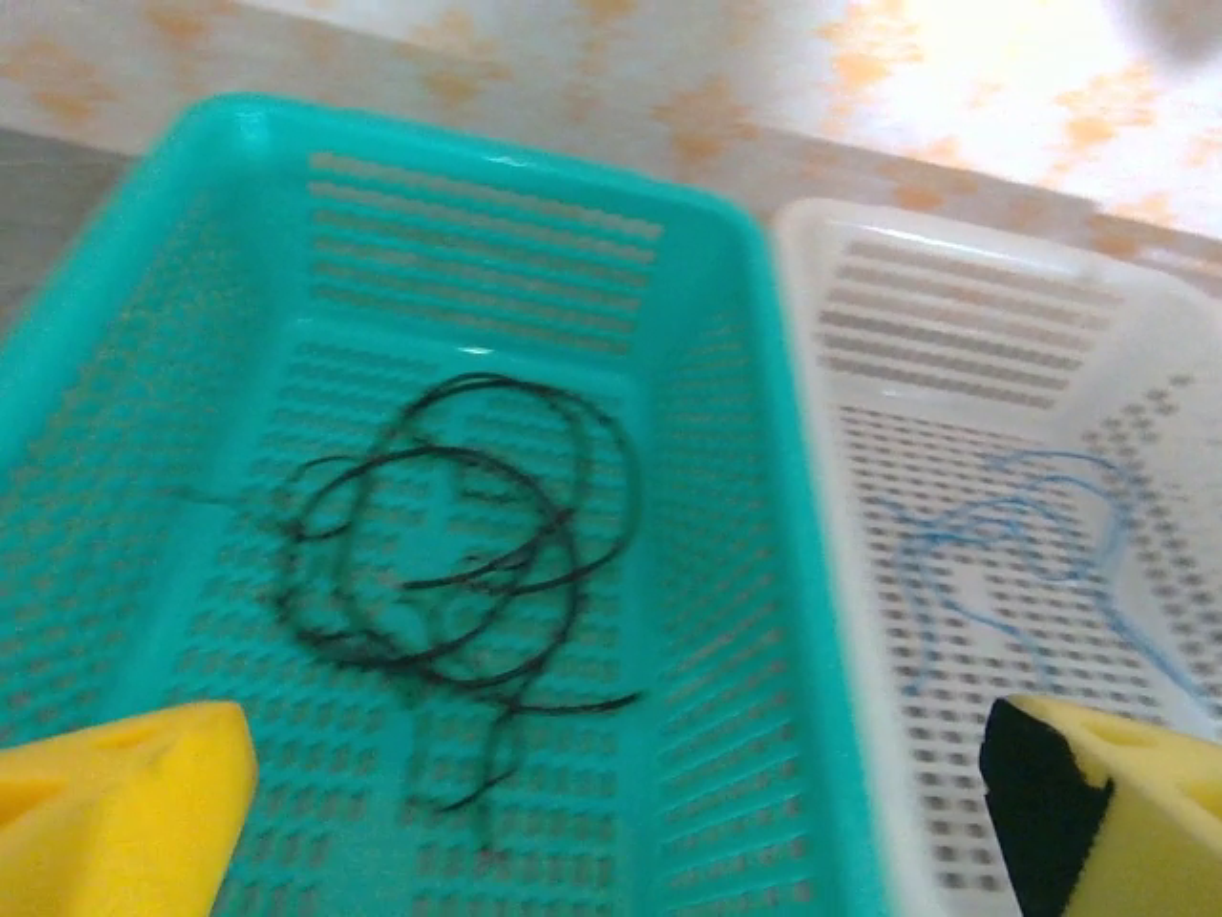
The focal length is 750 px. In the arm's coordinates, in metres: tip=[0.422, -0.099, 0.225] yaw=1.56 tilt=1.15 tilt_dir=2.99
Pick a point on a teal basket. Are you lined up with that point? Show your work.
Teal basket: pixel (298, 266)
Going straight down, the gripper lands: below the picture
Gap right in the picture ~ -0.109 m
Gap up in the picture ~ 0.268 m
Picture right, in the arm's axes = (cos(yaw), sin(yaw)) = (cos(1.56), sin(1.56)) = (0.011, 1.000)
Picture up, in the arm's axes = (-sin(yaw), cos(yaw)) = (-1.000, 0.011)
Move = gap right * picture right + gap up * picture up = -0.109 * (0.011, 1.000) + 0.268 * (-1.000, 0.011) = (-0.269, -0.106) m
Goal = tip + move = (0.422, -0.099) + (-0.269, -0.106) = (0.153, -0.205) m
Distance to move = sqrt((-0.269)**2 + (-0.106)**2) = 0.289 m
Lined up (within 0.02 m)? 0.289 >= 0.02, so no
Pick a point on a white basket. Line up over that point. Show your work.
White basket: pixel (951, 344)
Going straight down, the gripper lands: below the picture
Gap right in the picture ~ 0.245 m
Gap up in the picture ~ 0.289 m
Picture right, in the arm's axes = (cos(yaw), sin(yaw)) = (cos(1.56), sin(1.56)) = (0.011, 1.000)
Picture up, in the arm's axes = (-sin(yaw), cos(yaw)) = (-1.000, 0.011)
Move = gap right * picture right + gap up * picture up = 0.245 * (0.011, 1.000) + 0.289 * (-1.000, 0.011) = (-0.286, 0.248) m
Goal = tip + move = (0.422, -0.099) + (-0.286, 0.248) = (0.136, 0.149) m
Distance to move = sqrt((-0.286)**2 + 0.248**2) = 0.379 m
Lined up to begin with (within 0.02 m)? 0.379 >= 0.02, so no
